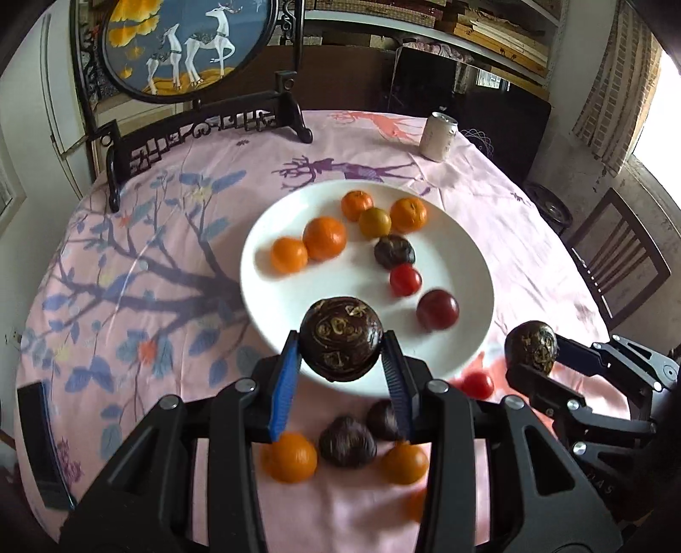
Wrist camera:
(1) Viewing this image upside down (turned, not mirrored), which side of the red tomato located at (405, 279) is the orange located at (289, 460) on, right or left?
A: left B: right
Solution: B: right
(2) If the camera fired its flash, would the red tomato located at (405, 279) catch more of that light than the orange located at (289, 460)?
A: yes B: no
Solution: B: no
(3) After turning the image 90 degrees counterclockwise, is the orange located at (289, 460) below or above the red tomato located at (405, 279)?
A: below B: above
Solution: A: below
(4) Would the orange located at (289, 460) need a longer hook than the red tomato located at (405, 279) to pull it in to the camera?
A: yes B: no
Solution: B: no
